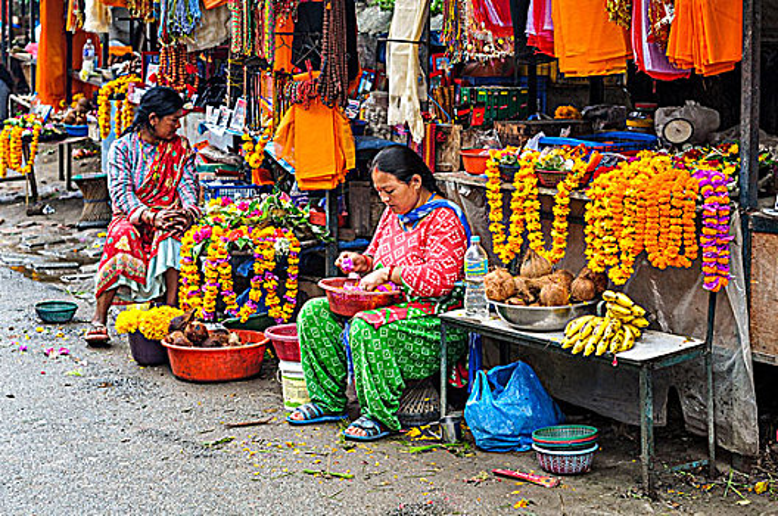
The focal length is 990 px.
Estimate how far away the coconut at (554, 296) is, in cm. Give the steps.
Edges: (538, 295), (569, 295)
True span ≈ 15.3 cm
Apparent span = 569 - 538 = 31 px
Distance = focal length × true span / apparent span = 990 × 15.3 / 31 = 488.6 cm
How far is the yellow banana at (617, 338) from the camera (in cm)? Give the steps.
Edges: (621, 326), (613, 353)
True span ≈ 13.3 cm
Apparent span = √((621 - 613)² + (353 - 326)²) = 28 px
Distance = focal length × true span / apparent span = 990 × 13.3 / 28 = 470.2 cm
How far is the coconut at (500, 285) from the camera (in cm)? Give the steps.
Edges: (500, 268), (500, 301)
True span ≈ 17.2 cm
Apparent span = 301 - 268 = 33 px
Distance = focal length × true span / apparent span = 990 × 17.2 / 33 = 516.0 cm
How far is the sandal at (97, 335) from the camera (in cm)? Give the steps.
Edges: (84, 337), (110, 337)
True span ≈ 20.4 cm
Apparent span = 110 - 84 = 26 px
Distance = focal length × true span / apparent span = 990 × 20.4 / 26 = 776.8 cm
